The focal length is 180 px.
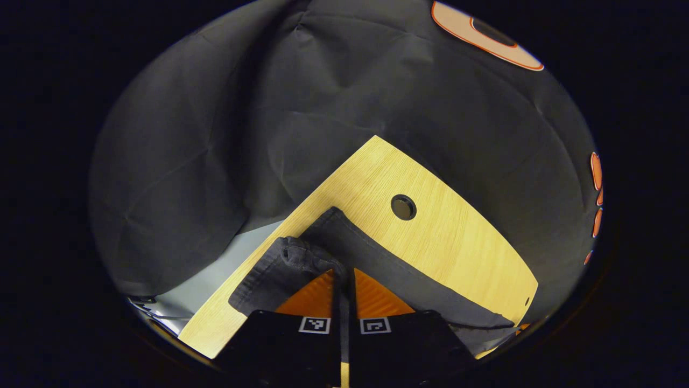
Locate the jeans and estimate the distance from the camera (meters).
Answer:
[371, 264], 0.199 meters

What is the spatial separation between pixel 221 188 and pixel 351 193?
466 mm

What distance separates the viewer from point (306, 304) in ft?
0.29

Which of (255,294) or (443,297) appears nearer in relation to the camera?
(255,294)

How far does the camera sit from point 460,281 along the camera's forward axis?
22.3cm

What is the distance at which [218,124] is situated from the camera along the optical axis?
297 mm

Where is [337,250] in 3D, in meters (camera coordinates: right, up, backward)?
(-0.007, -0.071, -0.193)

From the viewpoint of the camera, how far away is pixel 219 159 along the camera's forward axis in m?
0.38

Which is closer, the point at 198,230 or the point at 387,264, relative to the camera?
the point at 387,264

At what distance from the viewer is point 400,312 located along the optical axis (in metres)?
0.08

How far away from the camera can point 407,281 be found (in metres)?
0.20

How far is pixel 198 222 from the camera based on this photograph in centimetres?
43.3

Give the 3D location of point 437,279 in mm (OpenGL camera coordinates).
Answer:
(150, -147, -214)

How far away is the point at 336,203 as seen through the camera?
221mm

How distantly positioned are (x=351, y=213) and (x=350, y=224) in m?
0.02

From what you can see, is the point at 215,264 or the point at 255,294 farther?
the point at 215,264

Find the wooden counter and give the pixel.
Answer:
(457, 242)

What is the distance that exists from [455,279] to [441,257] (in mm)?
65
